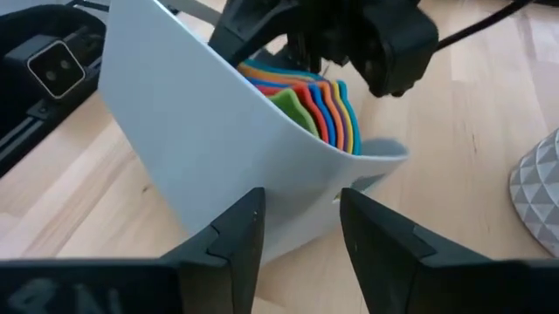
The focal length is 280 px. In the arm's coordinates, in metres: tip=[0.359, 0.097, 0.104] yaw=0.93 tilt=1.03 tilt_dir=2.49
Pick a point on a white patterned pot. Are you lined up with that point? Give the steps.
White patterned pot: at (534, 175)
Going straight down, the gripper lands at: (291, 281)
Gap right in the image ~ 0.188 m
Gap up in the image ~ 0.070 m
Image right, in the arm's axes = (cos(yaw), sin(yaw)) = (cos(0.93), sin(0.93)) = (0.598, 0.802)
Image up, in the arm's axes = (-sin(yaw), cos(yaw)) = (-0.802, 0.598)
Move = gap right * image right + gap up * image up = 0.188 * (0.598, 0.802) + 0.070 * (-0.802, 0.598) = (0.056, 0.193) m
New position = tip + move = (0.359, 0.097) + (0.056, 0.193) = (0.415, 0.290) m
Distance to move = sqrt(0.056**2 + 0.193**2) = 0.201 m
Lined up (within 0.02 m)? 0.201 >= 0.02, so no
